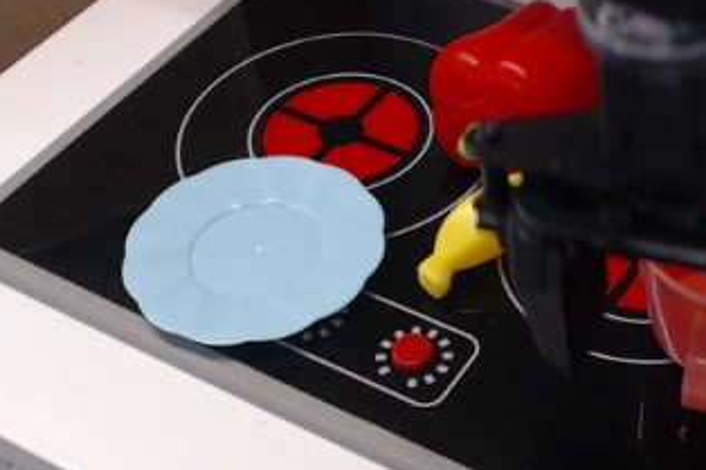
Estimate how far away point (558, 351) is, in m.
0.346
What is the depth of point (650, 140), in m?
0.289
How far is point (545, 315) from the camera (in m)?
0.337
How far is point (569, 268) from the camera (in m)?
0.331
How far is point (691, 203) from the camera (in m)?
0.298
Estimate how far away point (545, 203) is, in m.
0.322
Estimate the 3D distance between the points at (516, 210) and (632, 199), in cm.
3.4
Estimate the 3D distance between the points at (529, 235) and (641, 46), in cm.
6.8
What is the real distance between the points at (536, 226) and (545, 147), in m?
0.018
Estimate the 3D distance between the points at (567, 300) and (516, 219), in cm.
2.6
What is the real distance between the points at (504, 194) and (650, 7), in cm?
7.8
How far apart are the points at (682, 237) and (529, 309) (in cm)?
4.4
